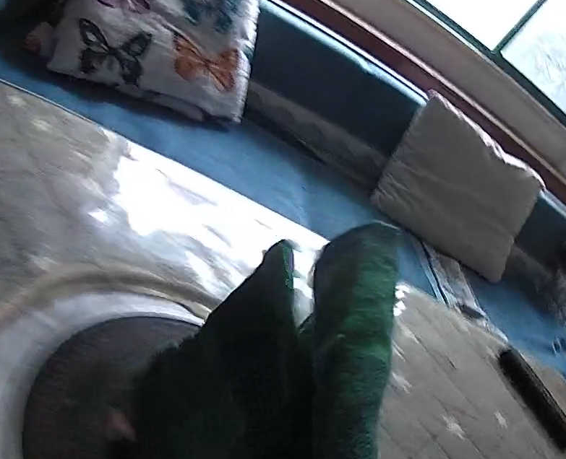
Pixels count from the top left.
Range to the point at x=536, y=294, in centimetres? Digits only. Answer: 207.4
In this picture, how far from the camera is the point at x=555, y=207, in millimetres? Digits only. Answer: 2052
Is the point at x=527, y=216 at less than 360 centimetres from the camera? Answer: Yes
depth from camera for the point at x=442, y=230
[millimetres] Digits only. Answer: 1887
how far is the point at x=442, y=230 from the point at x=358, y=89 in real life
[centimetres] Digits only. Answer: 59.4
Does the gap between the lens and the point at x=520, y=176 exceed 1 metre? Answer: Yes
